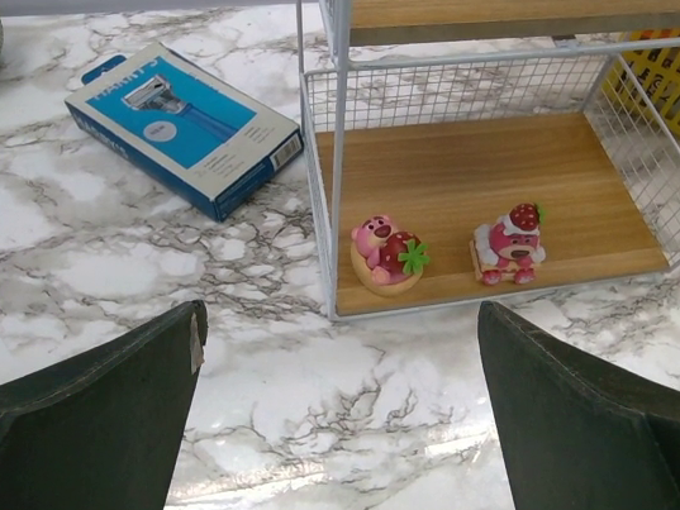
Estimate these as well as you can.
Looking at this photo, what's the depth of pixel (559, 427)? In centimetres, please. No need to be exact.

9 centimetres

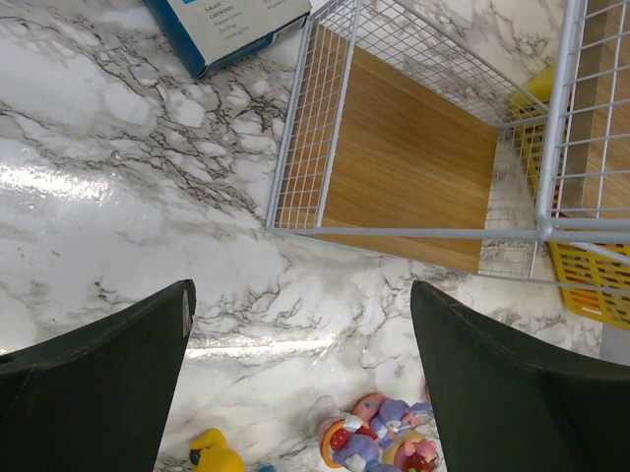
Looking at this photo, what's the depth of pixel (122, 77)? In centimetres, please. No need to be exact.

28 centimetres

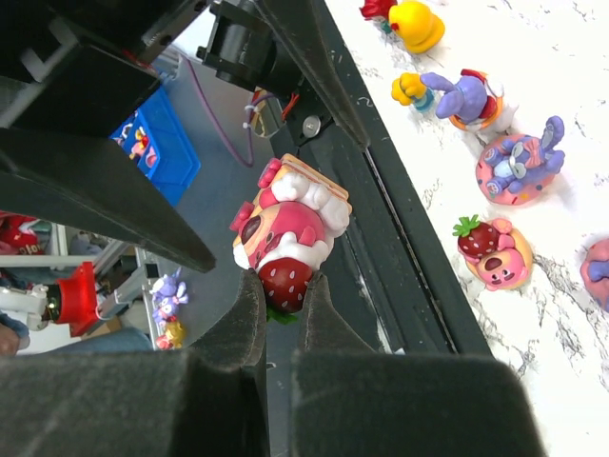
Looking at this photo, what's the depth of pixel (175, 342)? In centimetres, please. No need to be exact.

66 centimetres

